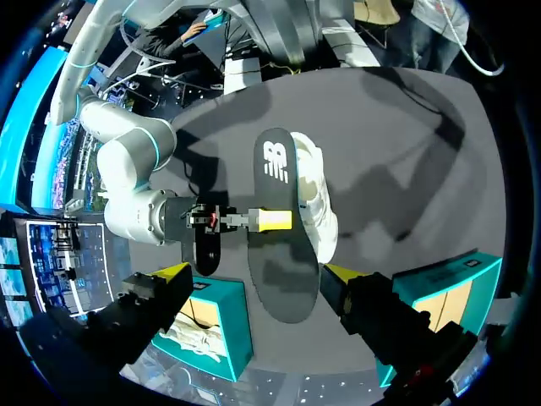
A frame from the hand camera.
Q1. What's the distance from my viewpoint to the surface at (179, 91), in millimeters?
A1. Maybe 1684 mm.

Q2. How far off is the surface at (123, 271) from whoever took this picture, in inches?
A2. About 85.3 in.

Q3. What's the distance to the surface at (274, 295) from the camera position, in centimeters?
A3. Depth: 20.8 cm.

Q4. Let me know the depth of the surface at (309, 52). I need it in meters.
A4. Somewhere near 0.606 m.

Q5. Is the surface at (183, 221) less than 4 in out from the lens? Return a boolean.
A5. false

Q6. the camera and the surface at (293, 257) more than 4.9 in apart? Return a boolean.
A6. true

